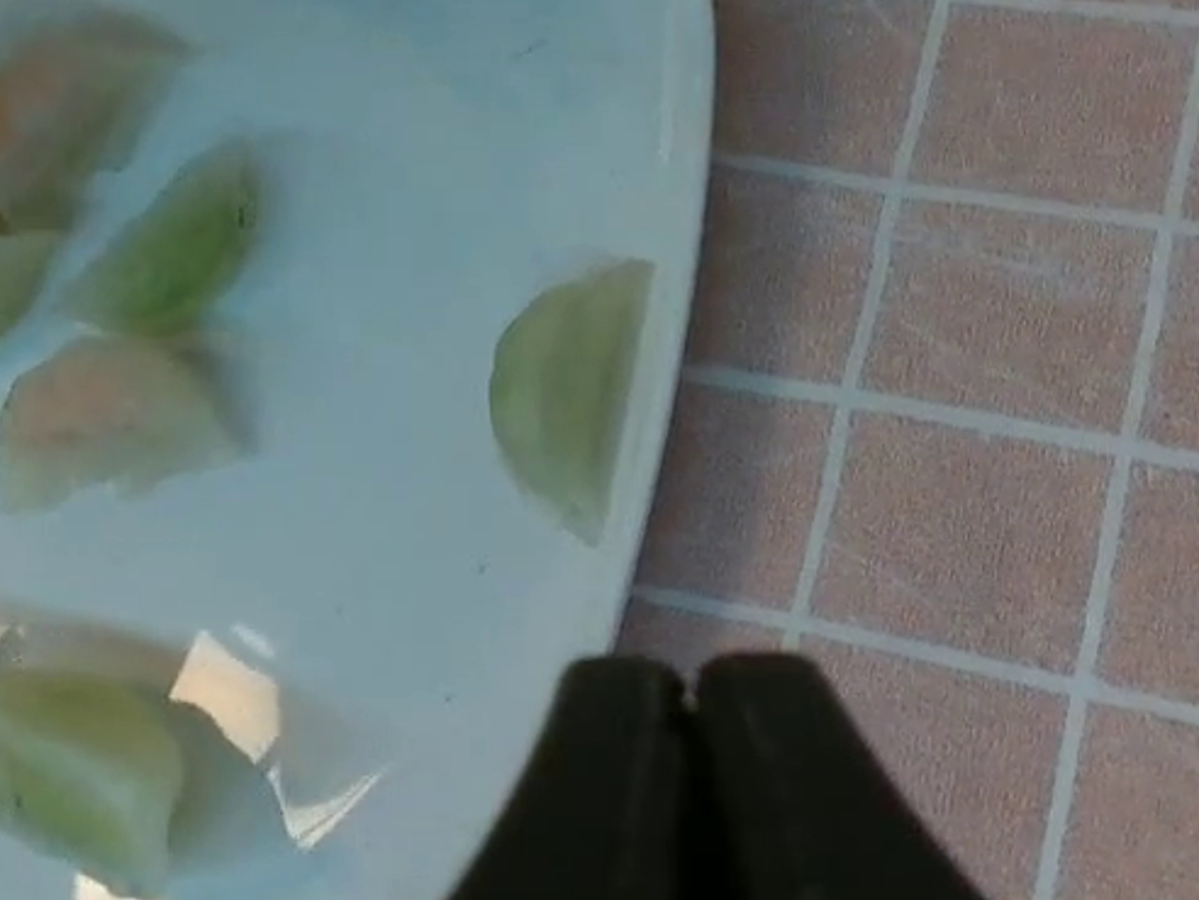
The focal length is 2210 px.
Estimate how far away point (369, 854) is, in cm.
37.6
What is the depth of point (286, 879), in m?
0.378
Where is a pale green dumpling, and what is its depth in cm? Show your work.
Pixel: (42, 750)
Endpoints: (2, 829), (80, 674)
Size in pixels = √((80 − 2)² + (829 − 674)²) = 174 px
Physical size ≈ 2.9 cm
Distance = focal length × physical size ÷ size in pixels = 2210 × 2.9 ÷ 174 = 36.8 cm
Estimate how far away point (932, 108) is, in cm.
39.7
